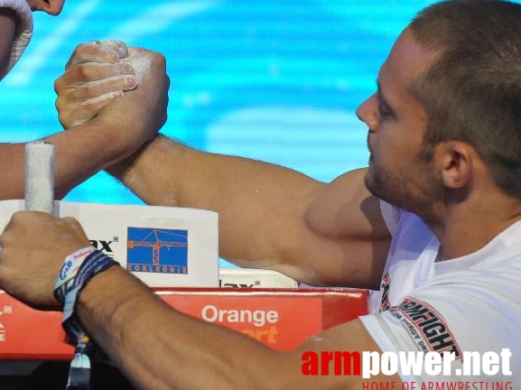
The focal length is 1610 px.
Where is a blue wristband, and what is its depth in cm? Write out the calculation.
Position in the image: (76, 284)
Edges: (69, 340), (88, 246)
Size in the image = sqrt((88 - 69)^2 + (340 - 246)^2) = 96 px
Physical size: about 8.8 cm
Depth = focal length * physical size / size in the image = 1610 * 8.8 / 96 = 147.6 cm
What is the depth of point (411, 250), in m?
1.811
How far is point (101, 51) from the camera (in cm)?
201.5
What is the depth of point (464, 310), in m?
1.452
